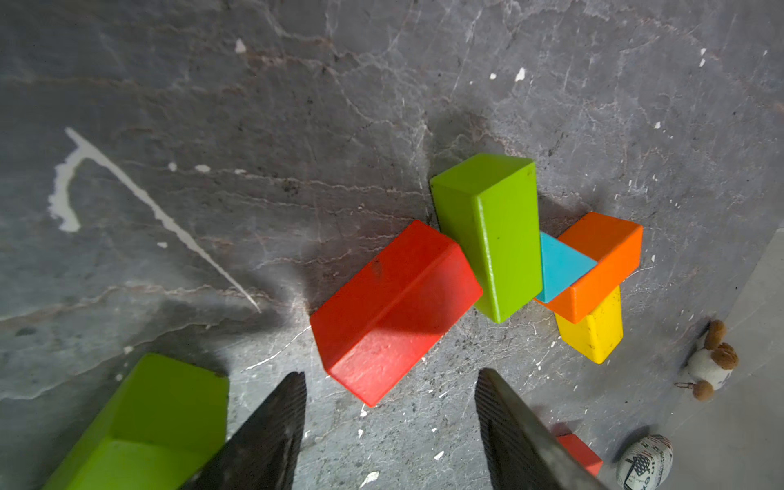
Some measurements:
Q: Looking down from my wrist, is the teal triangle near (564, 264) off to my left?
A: no
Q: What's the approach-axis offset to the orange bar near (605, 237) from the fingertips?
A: 0.076 m
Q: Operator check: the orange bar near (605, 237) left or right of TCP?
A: right
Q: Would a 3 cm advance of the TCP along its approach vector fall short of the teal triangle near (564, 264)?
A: yes
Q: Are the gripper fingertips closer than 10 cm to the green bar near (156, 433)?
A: yes
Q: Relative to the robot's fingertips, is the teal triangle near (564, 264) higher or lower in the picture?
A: higher
